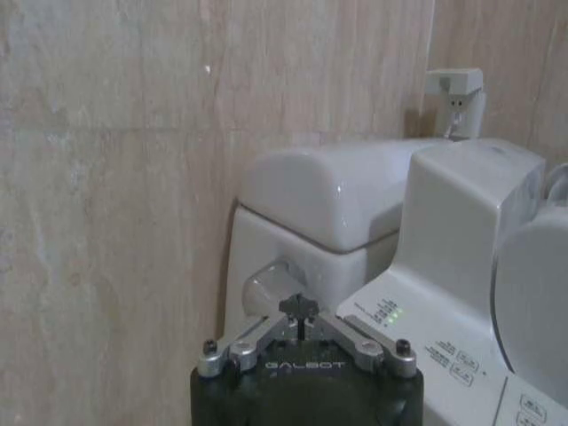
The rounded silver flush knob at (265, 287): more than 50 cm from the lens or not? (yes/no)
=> No
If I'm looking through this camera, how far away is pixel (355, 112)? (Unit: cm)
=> 57.5 cm
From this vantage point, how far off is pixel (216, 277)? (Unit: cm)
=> 37.4 cm
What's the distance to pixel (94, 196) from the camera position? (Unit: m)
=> 0.263 m
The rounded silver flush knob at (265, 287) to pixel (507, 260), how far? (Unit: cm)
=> 17.7 cm
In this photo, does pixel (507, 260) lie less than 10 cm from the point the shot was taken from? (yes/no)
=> No
